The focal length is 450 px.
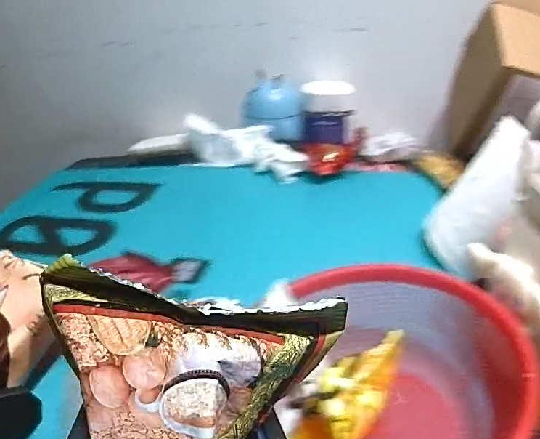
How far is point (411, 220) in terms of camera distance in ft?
1.489

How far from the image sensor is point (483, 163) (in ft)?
1.147

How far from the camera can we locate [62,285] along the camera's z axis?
10.5 centimetres

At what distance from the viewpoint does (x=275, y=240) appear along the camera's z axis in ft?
1.455

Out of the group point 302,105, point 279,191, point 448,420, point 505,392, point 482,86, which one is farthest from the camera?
point 302,105

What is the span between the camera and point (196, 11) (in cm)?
61.3

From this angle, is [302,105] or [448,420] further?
[302,105]

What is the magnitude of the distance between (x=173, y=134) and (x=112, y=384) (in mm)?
652

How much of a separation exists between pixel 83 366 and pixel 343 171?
51.5 cm

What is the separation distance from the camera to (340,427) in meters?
0.208

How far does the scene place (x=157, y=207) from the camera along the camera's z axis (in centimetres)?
52.6

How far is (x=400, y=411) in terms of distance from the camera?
0.828 feet

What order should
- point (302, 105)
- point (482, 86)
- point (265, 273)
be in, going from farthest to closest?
point (302, 105) > point (482, 86) > point (265, 273)

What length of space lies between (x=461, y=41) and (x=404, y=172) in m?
0.226

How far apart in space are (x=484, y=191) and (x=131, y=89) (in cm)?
55.5

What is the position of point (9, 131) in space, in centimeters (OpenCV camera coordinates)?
(-49.0, -19.0, 75.4)

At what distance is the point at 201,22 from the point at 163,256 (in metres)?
0.386

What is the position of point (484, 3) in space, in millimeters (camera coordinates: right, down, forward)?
(317, -314, 535)

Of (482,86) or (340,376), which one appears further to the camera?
(482,86)

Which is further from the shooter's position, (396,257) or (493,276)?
(396,257)

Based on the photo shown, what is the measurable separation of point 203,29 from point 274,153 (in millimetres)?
232

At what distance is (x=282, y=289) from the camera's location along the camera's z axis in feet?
0.900

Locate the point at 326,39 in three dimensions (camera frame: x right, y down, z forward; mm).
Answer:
(90, -259, 607)
